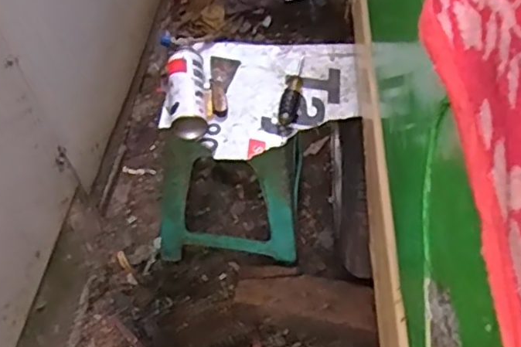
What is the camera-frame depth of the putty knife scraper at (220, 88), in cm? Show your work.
Opposite edges: (229, 58), (214, 114)
True size across the view ~ 11.1 cm
Size in pixels = sqrt((229 - 214)**2 + (114 - 58)**2) = 58 px
Focal length ~ 590 px
Distance = focal length * true size / size in pixels = 590 * 11.1 / 58 = 112.9 cm
